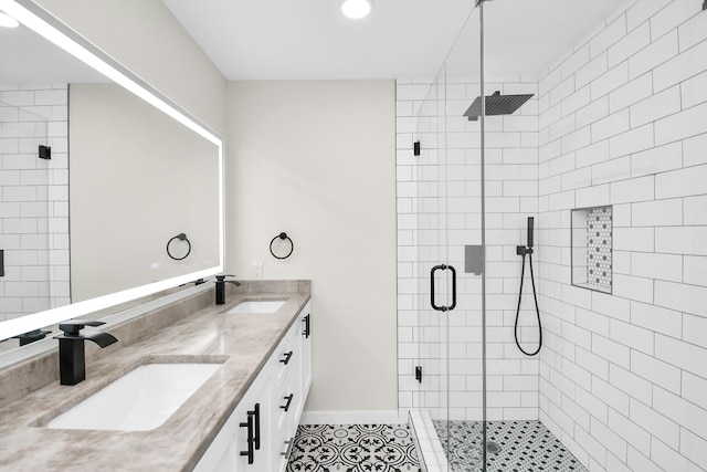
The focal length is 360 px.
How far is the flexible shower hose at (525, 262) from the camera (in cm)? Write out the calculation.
Edge pixels: (528, 248), (528, 356)
Actual span ≈ 39.2 cm
Span in pixels = 356 - 248 = 108 px
Depth = focal length · actual span / span in pixels = 360 · 39.2 / 108 = 130.7 cm
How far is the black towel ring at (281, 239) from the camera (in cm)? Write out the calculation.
Edge pixels: (282, 231), (282, 260)
Actual span ≈ 21.6 cm
Span in pixels = 260 - 231 = 29 px
Depth = focal length · actual span / span in pixels = 360 · 21.6 / 29 = 268.1 cm
